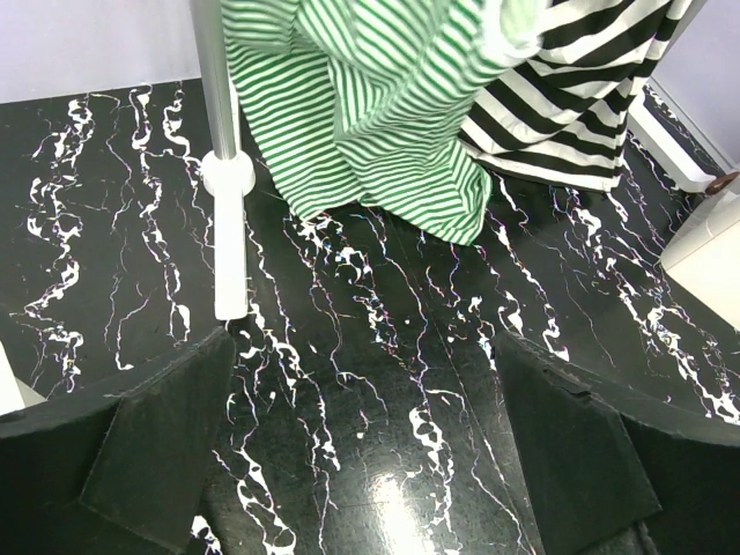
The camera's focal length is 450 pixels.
Say the depth of point column 554, row 459. [centimeters]
Answer: about 10.6 centimeters
Where along the depth axis is point column 216, row 191, counting from the camera, in centimeters?
Answer: about 49.5 centimeters
Guess how far point column 315, row 245 is from the lens. [centimeters]
Answer: about 50.4 centimeters
Point column 268, row 305 vs point column 21, row 512: is the first one nearer the camera? Yes or no?
Answer: no
what is distance between point column 370, row 291 and point column 315, row 245
[centimeters]
Answer: about 8.2 centimeters
How long would a straight line from point column 216, row 191 to point column 497, row 427 be, in centimeters?
Answer: about 38.4 centimeters
